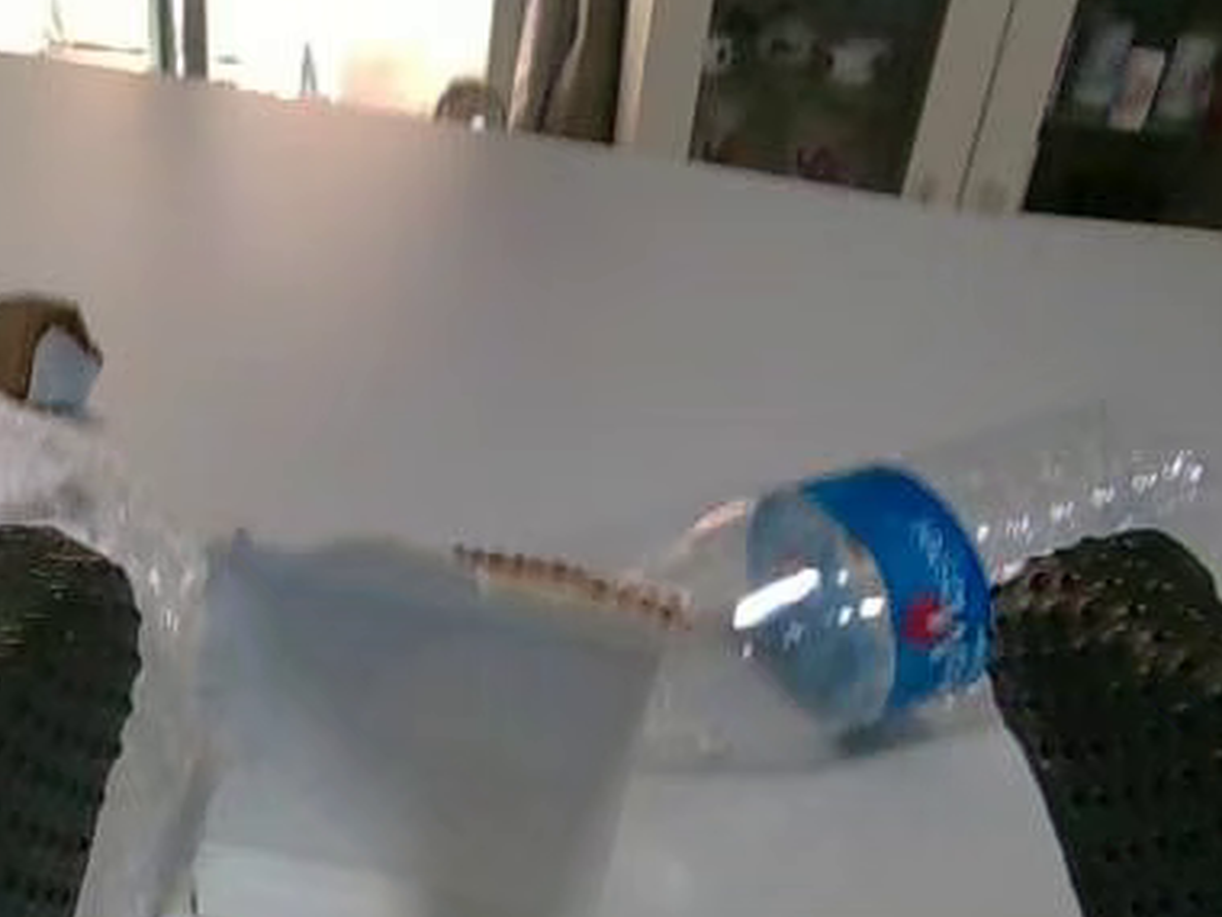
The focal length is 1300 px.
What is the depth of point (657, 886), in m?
0.212
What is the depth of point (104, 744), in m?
0.091
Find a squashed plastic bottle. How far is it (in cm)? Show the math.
Pixel: (834, 590)
Edges: (881, 463), (952, 694)
Apparent size = sqrt((952 - 881)^2 + (694 - 463)^2) = 242 px
True size ≈ 4.6 cm
Distance = focal length * true size / apparent size = 1300 * 4.6 / 242 = 24.7 cm
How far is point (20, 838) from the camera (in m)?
0.076
